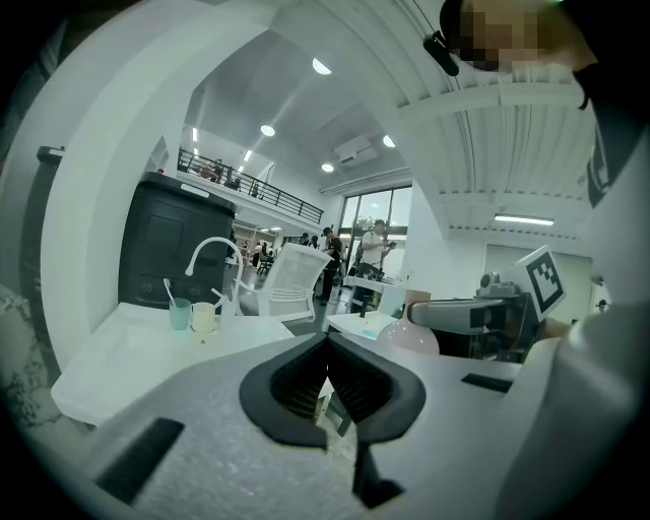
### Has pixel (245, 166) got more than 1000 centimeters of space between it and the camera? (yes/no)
No

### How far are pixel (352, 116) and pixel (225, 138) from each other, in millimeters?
Around 4316 millimeters.

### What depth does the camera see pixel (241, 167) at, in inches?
194.5 inches from the camera.

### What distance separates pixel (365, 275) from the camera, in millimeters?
Close to 2201 millimeters.

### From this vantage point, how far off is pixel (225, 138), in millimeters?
It's 4013 millimeters away.

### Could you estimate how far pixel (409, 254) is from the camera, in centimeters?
Looks like 431.7 centimeters.

